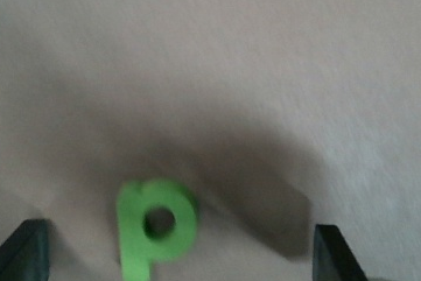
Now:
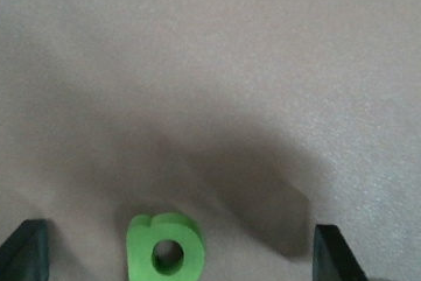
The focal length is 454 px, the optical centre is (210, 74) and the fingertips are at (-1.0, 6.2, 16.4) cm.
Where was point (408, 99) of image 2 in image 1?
[405, 93]
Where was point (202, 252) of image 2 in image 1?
[194, 220]
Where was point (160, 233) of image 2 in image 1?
[151, 199]
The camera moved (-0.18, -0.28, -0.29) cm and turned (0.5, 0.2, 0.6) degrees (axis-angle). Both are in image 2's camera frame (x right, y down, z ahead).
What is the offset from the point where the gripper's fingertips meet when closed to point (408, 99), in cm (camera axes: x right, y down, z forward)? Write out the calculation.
Same point in image 1: (405, 93)
Lens distortion: small
With the camera's turn undone = (405, 93) rotated by (-0.5, -0.2, -0.6) degrees = (403, 95)
Shift in x = 403 - 408 = -5 px, too small to triangulate
Depth by eye: about 15.4 cm
Right of the camera = (x - centre x) * depth / focal length = (408 - 210) * 15.4 / 454 = 6.7 cm
Down from the camera = (y - centre y) * depth / focal length = (99 - 74) * 15.4 / 454 = 0.8 cm
Offset = (right, down, depth) - fingertips = (6.7, 0.8, 15.4) - (-1.0, 6.2, 16.4) = (7.7, -5.4, -1.0) cm
Between the fingers? no
